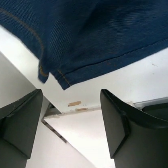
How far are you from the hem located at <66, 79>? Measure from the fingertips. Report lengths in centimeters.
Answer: 8.4 cm, roughly.
